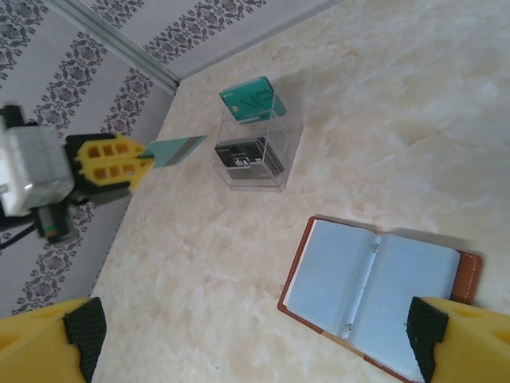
What lateral correction lines the TCP up with the teal card at (169,152)? Measure in cm.
Answer:
Roughly 7.9 cm left.
How much does the wrist need to advance for the fingertips to be even with the teal card at (169,152)? Measure in cm.
Answer:
It's 21.1 cm.
